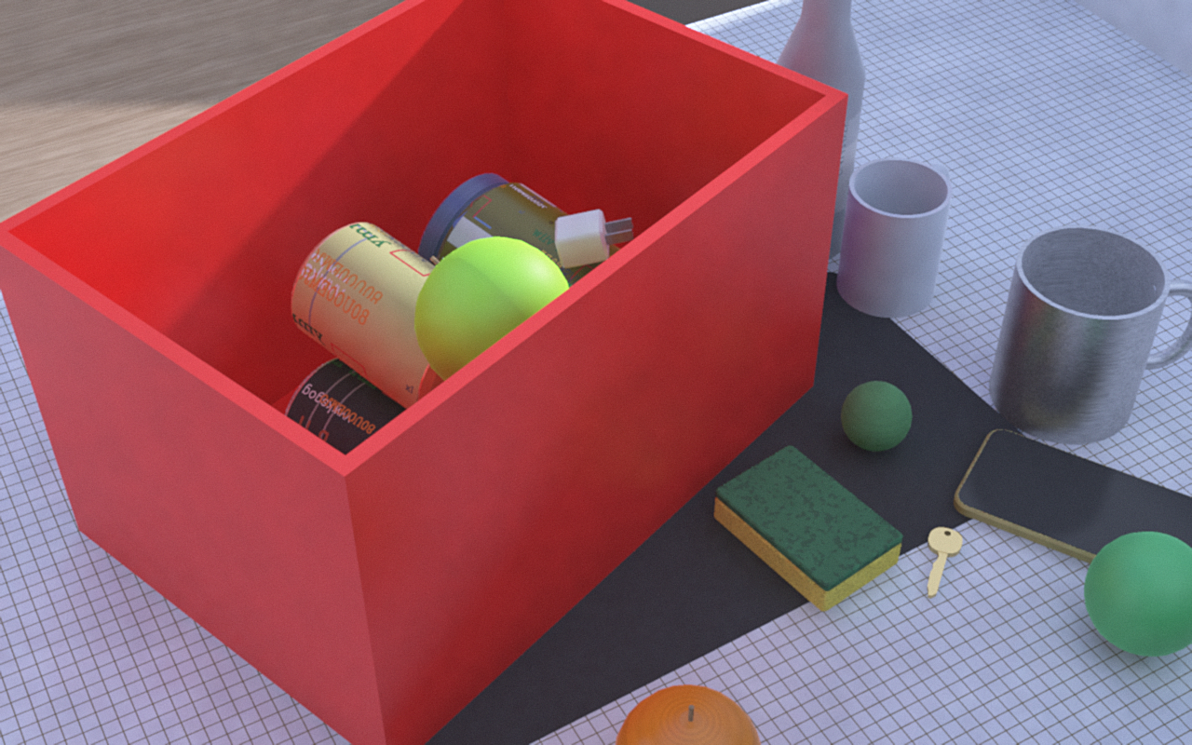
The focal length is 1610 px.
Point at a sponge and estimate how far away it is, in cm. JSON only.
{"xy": [807, 527], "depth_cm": 91.6}
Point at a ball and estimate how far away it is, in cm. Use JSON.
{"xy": [1142, 593], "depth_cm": 83.9}
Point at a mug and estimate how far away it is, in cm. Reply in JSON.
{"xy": [1076, 353], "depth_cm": 95.1}
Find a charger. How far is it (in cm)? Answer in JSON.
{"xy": [589, 237], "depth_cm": 89.6}
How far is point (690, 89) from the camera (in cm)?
95.7
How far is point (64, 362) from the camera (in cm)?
81.9
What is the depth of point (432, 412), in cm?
70.7
